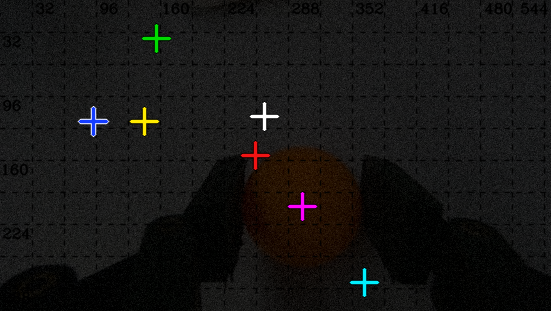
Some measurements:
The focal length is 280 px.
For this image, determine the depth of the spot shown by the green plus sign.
17 cm
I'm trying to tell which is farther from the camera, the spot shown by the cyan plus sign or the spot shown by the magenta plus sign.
the spot shown by the cyan plus sign
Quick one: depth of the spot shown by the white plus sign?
14 cm
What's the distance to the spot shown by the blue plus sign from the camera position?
15 cm
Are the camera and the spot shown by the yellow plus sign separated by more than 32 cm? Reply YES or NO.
NO
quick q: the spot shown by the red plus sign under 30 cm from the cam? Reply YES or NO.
YES
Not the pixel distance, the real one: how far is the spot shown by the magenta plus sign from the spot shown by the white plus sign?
7 cm
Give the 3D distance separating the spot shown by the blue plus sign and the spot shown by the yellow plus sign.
3 cm
